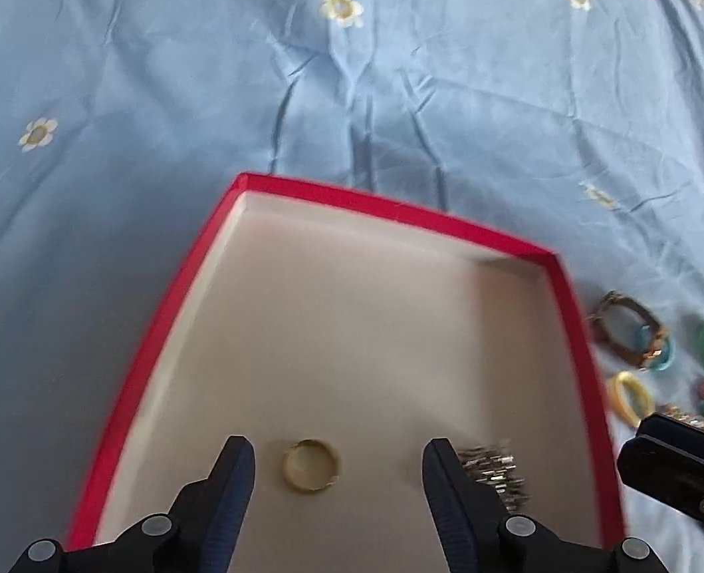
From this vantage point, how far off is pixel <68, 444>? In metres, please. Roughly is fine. 0.14 m
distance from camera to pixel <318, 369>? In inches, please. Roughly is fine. 7 in
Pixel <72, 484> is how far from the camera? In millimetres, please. 131 mm
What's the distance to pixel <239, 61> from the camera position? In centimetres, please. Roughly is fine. 34 cm
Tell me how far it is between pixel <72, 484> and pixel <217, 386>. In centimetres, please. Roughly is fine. 8 cm
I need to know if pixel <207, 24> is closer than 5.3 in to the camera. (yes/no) no
